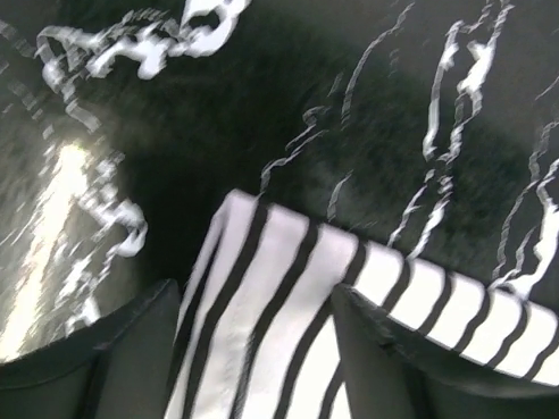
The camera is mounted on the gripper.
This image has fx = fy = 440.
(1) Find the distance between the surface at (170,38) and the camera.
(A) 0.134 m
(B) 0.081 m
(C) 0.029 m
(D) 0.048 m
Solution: A
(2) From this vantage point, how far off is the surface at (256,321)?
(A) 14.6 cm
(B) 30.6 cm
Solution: A
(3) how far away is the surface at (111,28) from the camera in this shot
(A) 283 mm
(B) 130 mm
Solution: B
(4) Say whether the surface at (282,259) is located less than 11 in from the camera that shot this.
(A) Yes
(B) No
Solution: A
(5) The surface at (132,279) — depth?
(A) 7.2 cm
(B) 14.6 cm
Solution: B
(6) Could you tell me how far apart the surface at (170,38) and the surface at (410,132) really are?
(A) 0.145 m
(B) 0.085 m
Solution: B
